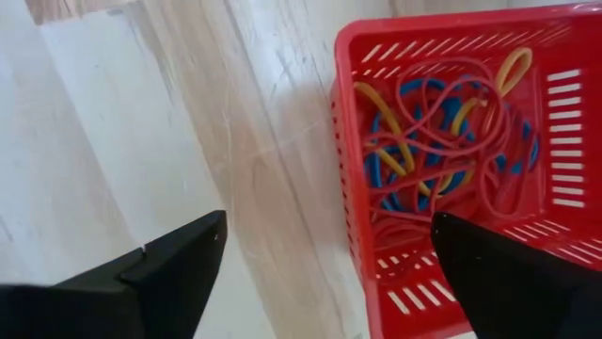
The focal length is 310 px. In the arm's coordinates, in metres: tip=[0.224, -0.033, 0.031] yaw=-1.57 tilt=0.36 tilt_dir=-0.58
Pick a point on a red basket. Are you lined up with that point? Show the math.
Red basket: at (415, 310)
Where the gripper would land: (304, 202)
Offset right in the image ~ 0.037 m
Offset up in the image ~ -0.038 m
Image right, in the arm's axes = (cos(yaw), sin(yaw)) = (cos(-1.57), sin(-1.57)) = (0.001, -1.000)
Image up, in the arm's axes = (-sin(yaw), cos(yaw)) = (1.000, 0.001)
Move = offset right * image right + offset up * image up = 0.037 * (0.001, -1.000) + (-0.038) * (1.000, 0.001) = (-0.038, -0.037) m
Goal = tip + move = (0.224, -0.033) + (-0.038, -0.037) = (0.186, -0.070) m
Length of the move = sqrt((-0.038)**2 + (-0.037)**2) = 0.053 m
Lined up (within 0.02 m)? 0.053 >= 0.02, so no
